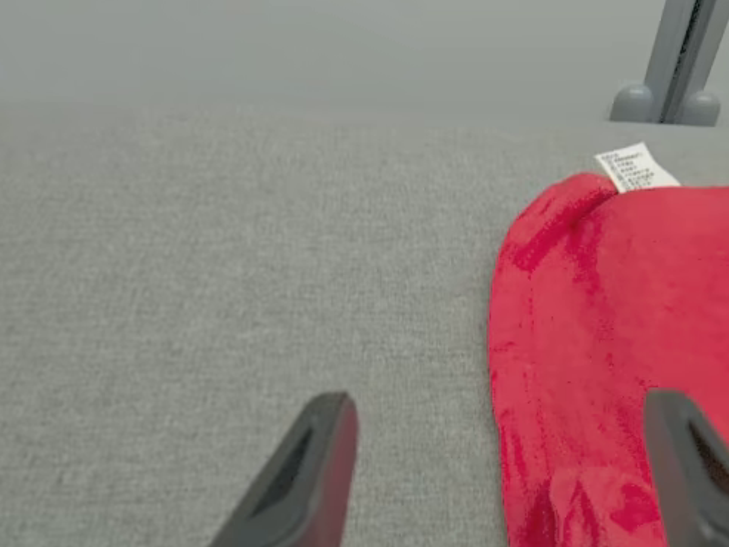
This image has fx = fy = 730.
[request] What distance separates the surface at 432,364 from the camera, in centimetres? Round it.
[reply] 23 cm
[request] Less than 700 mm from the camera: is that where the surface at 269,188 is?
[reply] yes
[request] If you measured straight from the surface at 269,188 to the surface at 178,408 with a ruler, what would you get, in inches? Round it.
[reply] 5 in
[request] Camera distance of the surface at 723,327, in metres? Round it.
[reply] 0.23 m
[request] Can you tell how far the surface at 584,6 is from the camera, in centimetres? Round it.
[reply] 64 cm
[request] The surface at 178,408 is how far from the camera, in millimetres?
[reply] 227 mm
